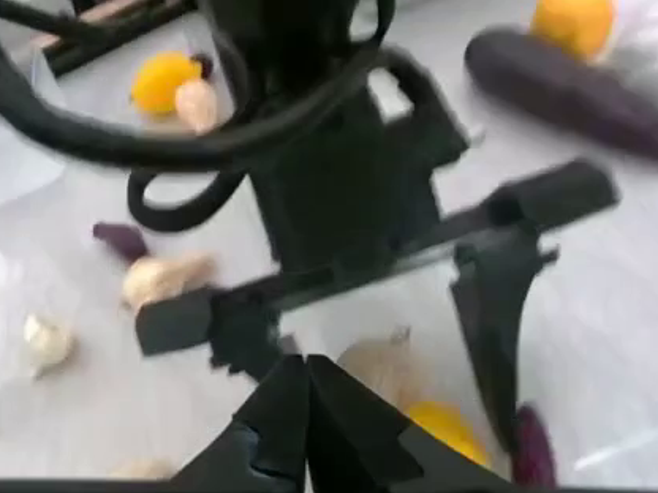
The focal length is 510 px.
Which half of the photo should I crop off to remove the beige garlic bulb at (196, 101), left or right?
left
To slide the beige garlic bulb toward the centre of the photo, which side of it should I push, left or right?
left
